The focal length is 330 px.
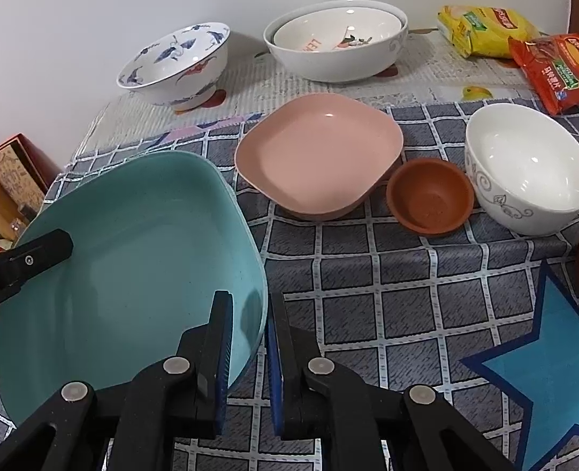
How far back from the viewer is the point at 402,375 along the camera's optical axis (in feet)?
0.658

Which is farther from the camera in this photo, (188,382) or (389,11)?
(389,11)

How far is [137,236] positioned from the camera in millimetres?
174

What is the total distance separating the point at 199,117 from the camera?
42.3cm

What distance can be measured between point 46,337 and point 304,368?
0.146 m

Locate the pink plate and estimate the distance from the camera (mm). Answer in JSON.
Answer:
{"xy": [320, 152], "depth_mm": 322}

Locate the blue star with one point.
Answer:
(563,367)

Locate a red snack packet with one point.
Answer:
[569, 69]

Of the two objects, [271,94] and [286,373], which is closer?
[286,373]

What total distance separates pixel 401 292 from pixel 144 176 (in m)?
0.190

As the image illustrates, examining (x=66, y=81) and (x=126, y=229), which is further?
(x=66, y=81)

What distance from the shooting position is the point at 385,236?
0.263m

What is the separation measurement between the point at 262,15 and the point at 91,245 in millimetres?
460

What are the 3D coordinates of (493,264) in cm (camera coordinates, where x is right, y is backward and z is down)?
(15.7, -21.8, 2.4)

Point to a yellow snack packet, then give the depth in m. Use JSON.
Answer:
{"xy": [485, 30], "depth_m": 0.337}

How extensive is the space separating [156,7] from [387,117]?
424 mm

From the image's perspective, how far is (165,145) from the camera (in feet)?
1.229

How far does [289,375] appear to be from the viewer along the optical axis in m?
0.077

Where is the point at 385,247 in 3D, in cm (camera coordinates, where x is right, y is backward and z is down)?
(7.6, -25.5, 1.0)

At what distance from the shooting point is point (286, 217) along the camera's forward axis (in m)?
0.289

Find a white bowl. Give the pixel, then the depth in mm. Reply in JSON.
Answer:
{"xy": [528, 170], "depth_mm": 239}

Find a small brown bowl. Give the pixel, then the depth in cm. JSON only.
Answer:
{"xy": [428, 196], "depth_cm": 26.6}

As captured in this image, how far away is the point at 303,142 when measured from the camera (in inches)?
13.14
